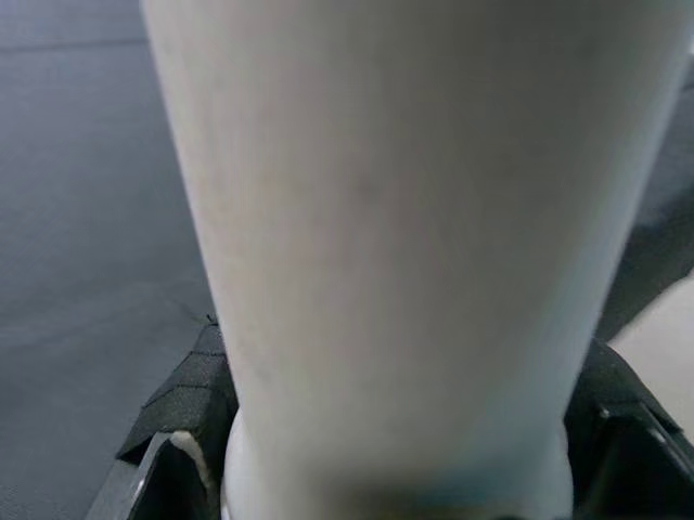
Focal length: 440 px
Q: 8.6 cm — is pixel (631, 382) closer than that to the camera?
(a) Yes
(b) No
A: a
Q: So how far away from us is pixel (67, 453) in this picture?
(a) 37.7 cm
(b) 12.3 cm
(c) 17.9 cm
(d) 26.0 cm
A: b
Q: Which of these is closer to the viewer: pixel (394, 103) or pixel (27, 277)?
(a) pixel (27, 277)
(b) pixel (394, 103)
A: b
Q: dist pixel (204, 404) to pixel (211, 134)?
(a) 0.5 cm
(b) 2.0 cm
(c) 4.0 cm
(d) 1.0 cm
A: c
